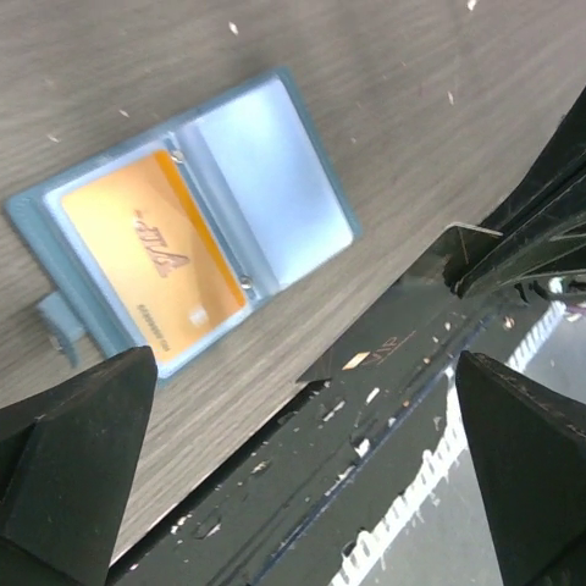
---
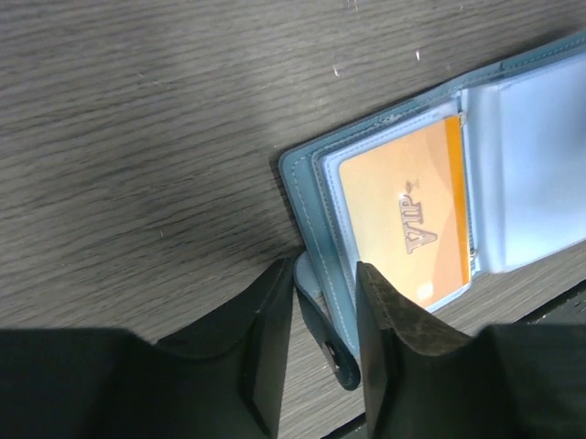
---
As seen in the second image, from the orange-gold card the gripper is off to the left.
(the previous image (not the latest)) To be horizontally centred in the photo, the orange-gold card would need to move right.
